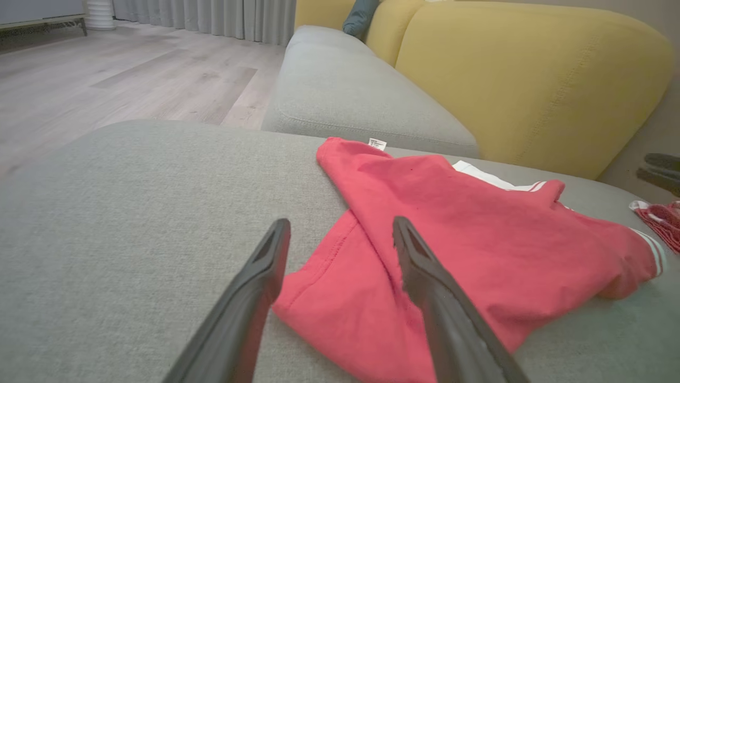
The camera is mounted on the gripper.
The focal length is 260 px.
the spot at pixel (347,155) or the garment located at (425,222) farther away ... the spot at pixel (347,155)
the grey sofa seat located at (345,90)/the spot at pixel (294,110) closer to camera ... the spot at pixel (294,110)
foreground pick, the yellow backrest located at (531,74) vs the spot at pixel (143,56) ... the yellow backrest located at (531,74)
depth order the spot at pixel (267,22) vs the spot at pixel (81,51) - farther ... the spot at pixel (267,22)
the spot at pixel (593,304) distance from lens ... 23 centimetres
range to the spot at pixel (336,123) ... 58 centimetres
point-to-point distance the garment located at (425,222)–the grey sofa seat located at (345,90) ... 54 centimetres
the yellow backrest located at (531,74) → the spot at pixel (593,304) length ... 58 centimetres
